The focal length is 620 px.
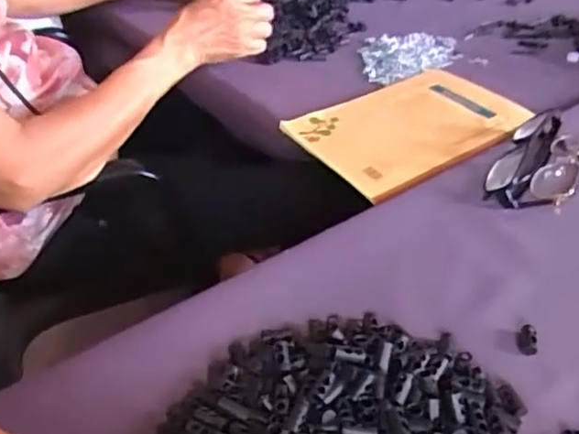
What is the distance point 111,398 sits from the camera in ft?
1.169

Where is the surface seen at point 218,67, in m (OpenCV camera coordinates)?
(-0.080, -0.169, 0.697)

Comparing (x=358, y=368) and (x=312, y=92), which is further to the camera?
(x=312, y=92)

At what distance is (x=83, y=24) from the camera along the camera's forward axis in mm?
933

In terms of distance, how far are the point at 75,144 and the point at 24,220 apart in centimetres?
18.4

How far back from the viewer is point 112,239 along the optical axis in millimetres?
704

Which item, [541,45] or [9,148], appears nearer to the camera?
[9,148]

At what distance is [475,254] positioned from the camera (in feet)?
1.449

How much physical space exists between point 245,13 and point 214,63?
0.064 m

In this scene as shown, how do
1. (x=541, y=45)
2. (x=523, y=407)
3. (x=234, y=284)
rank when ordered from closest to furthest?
1. (x=523, y=407)
2. (x=234, y=284)
3. (x=541, y=45)

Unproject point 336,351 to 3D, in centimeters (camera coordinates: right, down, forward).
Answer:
(2.7, 7.7, 35.5)

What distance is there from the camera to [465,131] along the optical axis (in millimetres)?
603

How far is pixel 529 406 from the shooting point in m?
0.358

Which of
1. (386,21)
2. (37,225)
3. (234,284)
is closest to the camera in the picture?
(234,284)

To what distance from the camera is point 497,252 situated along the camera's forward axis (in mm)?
442

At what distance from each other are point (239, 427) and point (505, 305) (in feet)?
0.640

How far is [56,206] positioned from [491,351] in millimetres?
515

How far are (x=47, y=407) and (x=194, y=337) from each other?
0.312 feet

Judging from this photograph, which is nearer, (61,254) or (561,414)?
(561,414)

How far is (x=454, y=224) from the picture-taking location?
1.545 feet

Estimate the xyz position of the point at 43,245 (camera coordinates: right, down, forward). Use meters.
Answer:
(-0.285, 0.033, 0.703)

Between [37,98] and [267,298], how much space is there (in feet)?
1.382

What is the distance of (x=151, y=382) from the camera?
0.367 m
